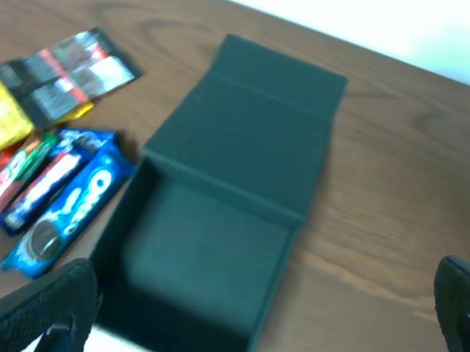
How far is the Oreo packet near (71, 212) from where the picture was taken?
Approximately 41.1 cm.
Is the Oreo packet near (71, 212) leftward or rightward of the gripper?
Left.
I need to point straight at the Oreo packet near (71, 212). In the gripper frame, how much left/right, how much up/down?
22.6 cm left; 16.0 cm down.
